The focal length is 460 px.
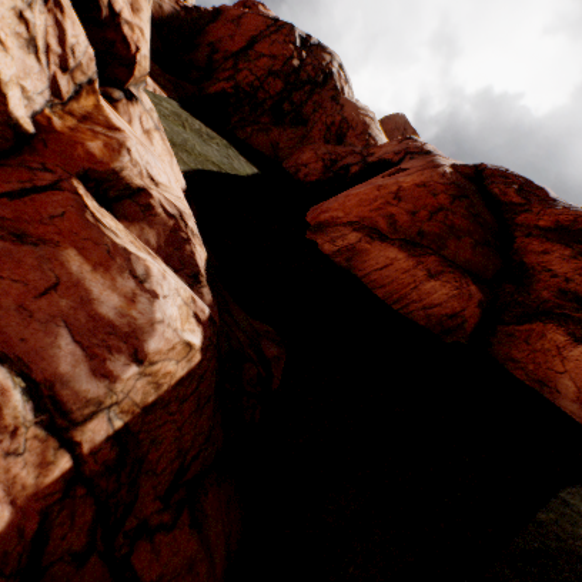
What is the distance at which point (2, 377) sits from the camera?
6.09 meters

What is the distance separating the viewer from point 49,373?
21.3ft

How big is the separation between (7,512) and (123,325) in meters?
2.90

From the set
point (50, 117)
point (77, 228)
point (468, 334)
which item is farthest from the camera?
point (468, 334)

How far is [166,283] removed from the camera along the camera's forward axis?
8515 mm

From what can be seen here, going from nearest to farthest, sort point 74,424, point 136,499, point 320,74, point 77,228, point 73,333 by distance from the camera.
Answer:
point 74,424 < point 73,333 < point 136,499 < point 77,228 < point 320,74

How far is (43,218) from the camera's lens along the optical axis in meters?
7.82

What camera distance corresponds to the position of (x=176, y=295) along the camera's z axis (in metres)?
8.64

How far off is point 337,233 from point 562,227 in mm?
8633

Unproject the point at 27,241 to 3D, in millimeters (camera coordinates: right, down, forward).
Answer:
(-4432, -841, 7418)

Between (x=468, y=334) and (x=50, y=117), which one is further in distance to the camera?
(x=468, y=334)

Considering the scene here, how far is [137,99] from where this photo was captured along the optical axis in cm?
1382

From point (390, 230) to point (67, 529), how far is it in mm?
15323

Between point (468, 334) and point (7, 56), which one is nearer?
point (7, 56)

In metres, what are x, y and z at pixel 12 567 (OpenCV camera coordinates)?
(-3.39, 3.33, 5.58)

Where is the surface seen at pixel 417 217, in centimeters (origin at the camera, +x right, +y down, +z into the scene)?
(499, -299, 1834)

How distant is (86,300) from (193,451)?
345cm

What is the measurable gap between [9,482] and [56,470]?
57 centimetres

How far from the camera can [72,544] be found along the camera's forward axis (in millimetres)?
6394

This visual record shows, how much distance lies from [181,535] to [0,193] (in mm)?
6773

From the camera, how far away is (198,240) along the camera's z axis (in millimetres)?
10709

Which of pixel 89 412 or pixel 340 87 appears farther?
pixel 340 87

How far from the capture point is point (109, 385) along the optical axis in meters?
6.93
